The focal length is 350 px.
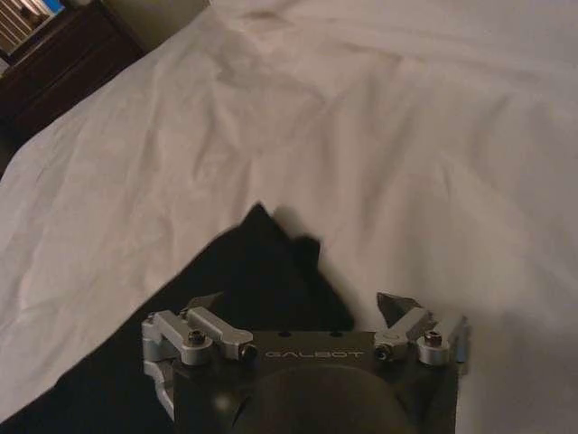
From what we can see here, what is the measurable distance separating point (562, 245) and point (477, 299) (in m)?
0.05

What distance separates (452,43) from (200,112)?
415mm

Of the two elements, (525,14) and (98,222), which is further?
(98,222)

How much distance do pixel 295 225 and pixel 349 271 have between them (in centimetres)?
7.7

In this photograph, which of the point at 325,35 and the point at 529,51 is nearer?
the point at 529,51

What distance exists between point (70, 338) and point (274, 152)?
0.32 metres

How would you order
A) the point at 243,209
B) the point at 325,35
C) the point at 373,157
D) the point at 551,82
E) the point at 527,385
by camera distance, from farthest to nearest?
the point at 325,35 > the point at 243,209 > the point at 373,157 > the point at 551,82 > the point at 527,385

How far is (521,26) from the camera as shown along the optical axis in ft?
0.80

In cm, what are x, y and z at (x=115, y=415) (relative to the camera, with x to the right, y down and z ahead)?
(-13.3, 15.3, 27.4)

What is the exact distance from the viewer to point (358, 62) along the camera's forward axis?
44.7 centimetres

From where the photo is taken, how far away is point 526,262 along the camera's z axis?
193mm

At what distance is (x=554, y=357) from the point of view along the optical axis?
166mm

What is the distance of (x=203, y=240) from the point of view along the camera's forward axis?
0.38 m

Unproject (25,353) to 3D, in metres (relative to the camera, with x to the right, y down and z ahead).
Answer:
(-0.320, 0.164, 0.433)

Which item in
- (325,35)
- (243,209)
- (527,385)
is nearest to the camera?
(527,385)

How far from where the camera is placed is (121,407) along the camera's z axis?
27.6cm

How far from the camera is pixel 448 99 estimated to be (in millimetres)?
301

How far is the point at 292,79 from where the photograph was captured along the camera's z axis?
0.55 metres

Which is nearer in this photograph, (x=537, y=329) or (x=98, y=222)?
(x=537, y=329)

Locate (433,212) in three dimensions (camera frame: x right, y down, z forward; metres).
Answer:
(0.104, -0.006, 0.245)

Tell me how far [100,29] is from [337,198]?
2849 mm

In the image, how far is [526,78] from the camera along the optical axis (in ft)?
0.81

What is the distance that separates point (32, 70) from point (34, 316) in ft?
8.86
